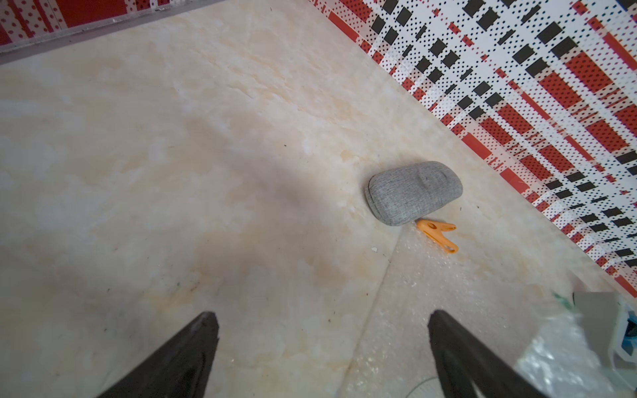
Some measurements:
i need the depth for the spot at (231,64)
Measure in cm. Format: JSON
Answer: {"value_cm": 25.7}
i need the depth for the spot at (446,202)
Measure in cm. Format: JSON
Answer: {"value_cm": 27.2}
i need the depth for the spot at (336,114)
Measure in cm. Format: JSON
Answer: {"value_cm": 30.2}
